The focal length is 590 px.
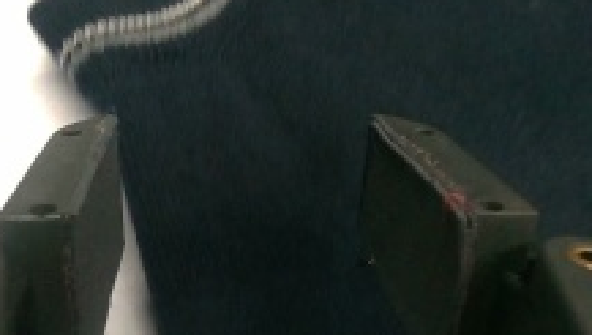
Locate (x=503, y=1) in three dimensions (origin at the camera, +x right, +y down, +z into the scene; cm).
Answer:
(6.1, -5.0, 19.0)

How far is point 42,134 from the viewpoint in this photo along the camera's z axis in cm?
13.0

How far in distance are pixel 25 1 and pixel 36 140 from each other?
0.044 m

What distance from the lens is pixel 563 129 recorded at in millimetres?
174

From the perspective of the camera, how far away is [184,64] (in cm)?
14.1

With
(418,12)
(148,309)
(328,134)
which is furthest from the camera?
(418,12)

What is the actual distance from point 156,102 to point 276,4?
51 mm

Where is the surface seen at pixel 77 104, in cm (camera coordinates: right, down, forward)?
(-5.1, -1.5, 13.2)

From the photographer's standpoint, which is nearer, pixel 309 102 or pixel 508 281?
pixel 508 281

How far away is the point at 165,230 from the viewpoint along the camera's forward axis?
115 millimetres

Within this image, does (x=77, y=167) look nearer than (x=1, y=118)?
Yes

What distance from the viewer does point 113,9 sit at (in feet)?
0.468

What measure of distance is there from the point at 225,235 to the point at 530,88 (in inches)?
4.15

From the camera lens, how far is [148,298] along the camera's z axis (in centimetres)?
10.8

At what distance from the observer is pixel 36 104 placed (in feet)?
0.433

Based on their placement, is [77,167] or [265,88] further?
[265,88]

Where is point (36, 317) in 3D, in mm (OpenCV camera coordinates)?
(-34, 20, 73)

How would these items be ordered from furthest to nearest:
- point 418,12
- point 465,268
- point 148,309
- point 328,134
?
1. point 418,12
2. point 328,134
3. point 148,309
4. point 465,268

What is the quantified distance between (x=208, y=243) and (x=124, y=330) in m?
0.024

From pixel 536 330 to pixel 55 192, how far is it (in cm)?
6.5

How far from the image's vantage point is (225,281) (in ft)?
0.366

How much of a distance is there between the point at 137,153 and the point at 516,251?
75mm

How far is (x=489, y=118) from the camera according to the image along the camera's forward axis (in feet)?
0.555
